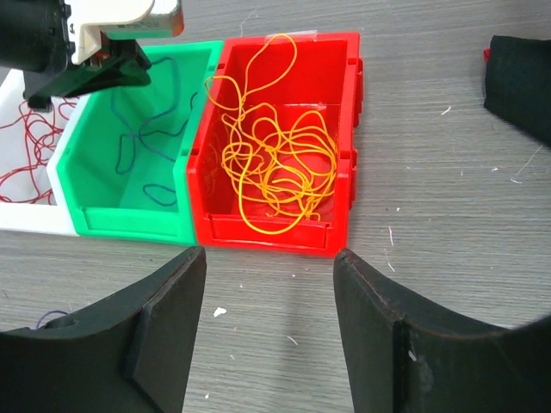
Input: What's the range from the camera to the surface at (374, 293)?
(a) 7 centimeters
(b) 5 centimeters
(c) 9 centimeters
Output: c
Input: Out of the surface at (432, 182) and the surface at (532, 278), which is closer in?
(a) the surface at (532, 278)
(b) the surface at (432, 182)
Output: a
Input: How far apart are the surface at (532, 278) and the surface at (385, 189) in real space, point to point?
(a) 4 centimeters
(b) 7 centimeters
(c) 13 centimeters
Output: c
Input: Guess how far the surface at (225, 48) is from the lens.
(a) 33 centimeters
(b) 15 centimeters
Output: a
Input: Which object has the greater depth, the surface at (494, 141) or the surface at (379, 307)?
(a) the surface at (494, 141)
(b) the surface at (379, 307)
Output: a
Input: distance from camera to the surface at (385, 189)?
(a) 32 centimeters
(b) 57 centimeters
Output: a
